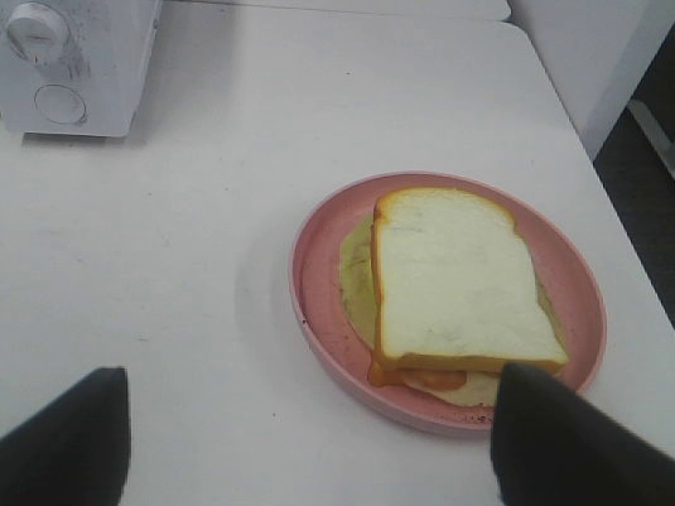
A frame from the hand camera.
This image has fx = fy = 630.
What's the camera's distance to the spot at (428, 274)? Answer: 39.3cm
How far into the scene is the sandwich at (452, 285), counting from the camera? Answer: 38.9cm
The spot at (495, 78) or the pink plate at (321, 273): which one is nearer the camera? Answer: the pink plate at (321, 273)
please estimate depth for the spot at (90, 447) Answer: 9.7cm
closer to camera: the spot at (159, 429) or the spot at (337, 78)? Answer: the spot at (159, 429)
Camera distance of the spot at (264, 504)? Answer: 34.4cm
